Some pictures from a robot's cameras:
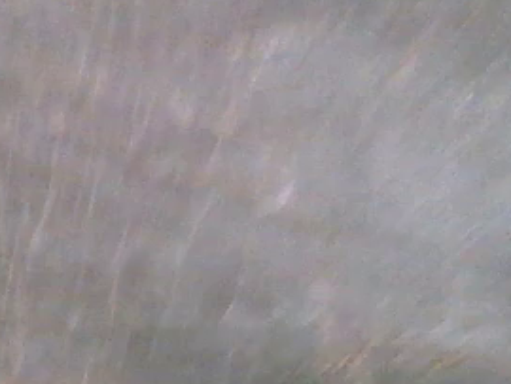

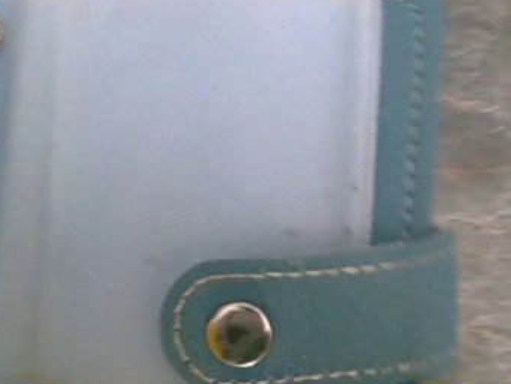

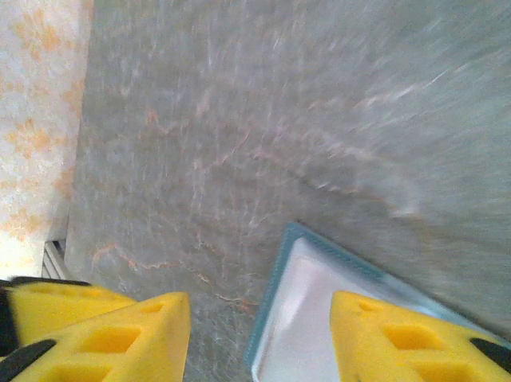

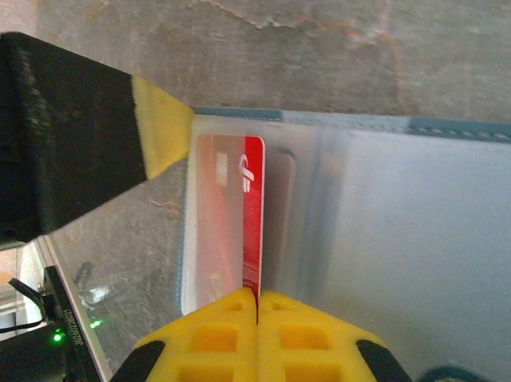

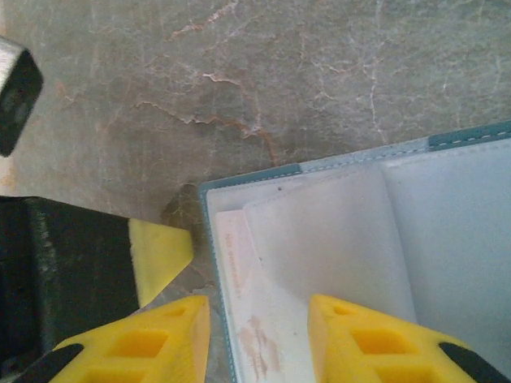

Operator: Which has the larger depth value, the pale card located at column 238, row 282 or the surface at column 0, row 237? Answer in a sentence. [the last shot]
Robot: Seen from the camera, of the pale card located at column 238, row 282 and the surface at column 0, row 237 the further one is the pale card located at column 238, row 282.
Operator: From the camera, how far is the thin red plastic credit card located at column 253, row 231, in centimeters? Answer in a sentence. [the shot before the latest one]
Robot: The thin red plastic credit card located at column 253, row 231 is at a depth of 9.3 centimeters.
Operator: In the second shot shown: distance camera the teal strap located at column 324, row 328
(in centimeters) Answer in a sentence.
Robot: The depth of the teal strap located at column 324, row 328 is 8.4 centimeters.
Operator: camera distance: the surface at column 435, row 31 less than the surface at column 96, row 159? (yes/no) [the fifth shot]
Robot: Yes
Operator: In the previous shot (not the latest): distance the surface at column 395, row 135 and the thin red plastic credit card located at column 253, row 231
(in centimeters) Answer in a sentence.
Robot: From the surface at column 395, row 135 to the thin red plastic credit card located at column 253, row 231 it is 4.8 centimeters.
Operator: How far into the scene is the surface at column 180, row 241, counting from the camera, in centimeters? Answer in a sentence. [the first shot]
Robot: The distance from the camera to the surface at column 180, row 241 is 24.6 centimeters.
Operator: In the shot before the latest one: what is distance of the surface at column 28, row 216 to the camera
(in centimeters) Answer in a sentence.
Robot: Along the camera's viewing axis, the surface at column 28, row 216 is 9.3 centimeters out.
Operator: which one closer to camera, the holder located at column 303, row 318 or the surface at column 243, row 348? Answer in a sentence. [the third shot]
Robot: Of the surface at column 243, row 348 and the holder located at column 303, row 318, the one nearer the lens is the holder located at column 303, row 318.
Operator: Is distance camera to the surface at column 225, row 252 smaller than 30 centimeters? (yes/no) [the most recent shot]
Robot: Yes
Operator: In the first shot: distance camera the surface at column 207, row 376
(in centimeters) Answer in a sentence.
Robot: The camera is separated from the surface at column 207, row 376 by 23.7 centimeters.
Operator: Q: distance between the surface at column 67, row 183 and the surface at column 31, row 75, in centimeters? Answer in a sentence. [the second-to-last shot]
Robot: Taking depth into account, the surface at column 67, row 183 and the surface at column 31, row 75 are 3.2 centimeters apart.
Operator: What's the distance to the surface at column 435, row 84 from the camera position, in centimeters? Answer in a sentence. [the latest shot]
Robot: Looking through the camera, the surface at column 435, row 84 is about 8.5 centimeters away.
